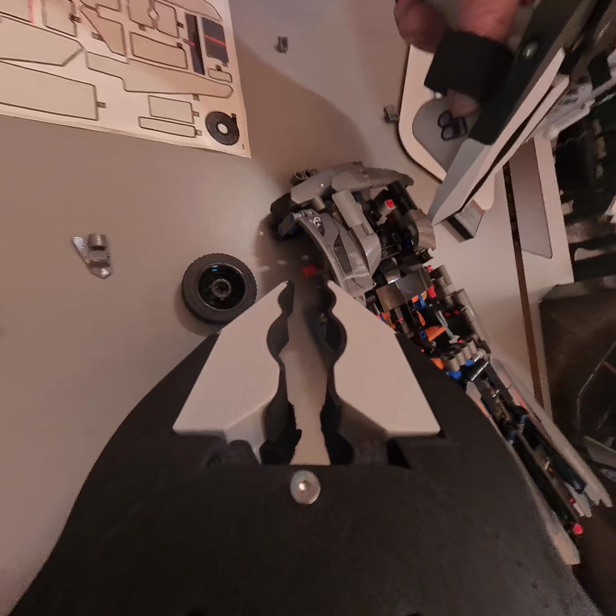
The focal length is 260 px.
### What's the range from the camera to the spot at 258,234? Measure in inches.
7.3 in

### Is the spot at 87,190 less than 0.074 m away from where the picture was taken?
no

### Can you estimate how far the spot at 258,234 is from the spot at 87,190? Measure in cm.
9.7 cm

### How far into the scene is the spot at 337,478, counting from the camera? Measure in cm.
5.1 cm

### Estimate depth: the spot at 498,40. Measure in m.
0.128 m

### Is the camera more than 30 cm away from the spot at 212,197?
no

